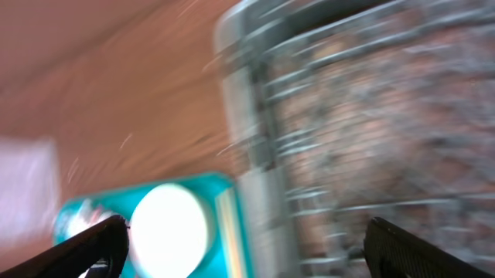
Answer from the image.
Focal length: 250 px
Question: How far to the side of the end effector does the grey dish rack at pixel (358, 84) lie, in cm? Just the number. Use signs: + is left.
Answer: -12.5

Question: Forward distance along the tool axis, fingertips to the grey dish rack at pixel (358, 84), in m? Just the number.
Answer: 0.209

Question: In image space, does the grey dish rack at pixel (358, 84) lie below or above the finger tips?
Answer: above

